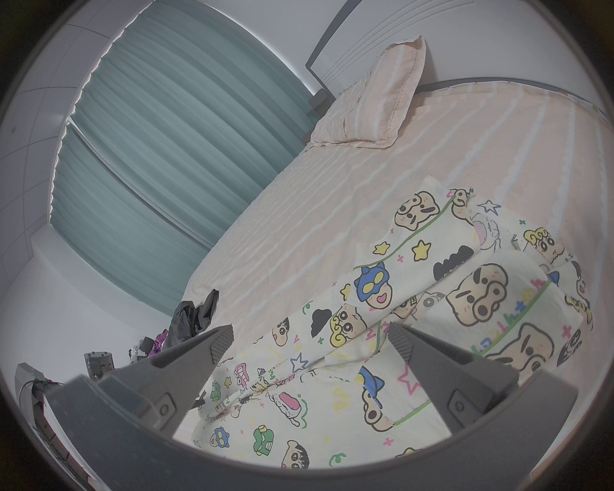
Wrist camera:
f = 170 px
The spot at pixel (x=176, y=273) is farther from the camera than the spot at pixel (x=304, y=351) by 1.48 m.
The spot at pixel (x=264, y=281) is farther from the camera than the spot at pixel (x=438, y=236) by 0.23 m.
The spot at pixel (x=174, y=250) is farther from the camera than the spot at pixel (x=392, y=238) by 1.34 m.
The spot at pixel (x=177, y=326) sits 0.48 m from the camera.
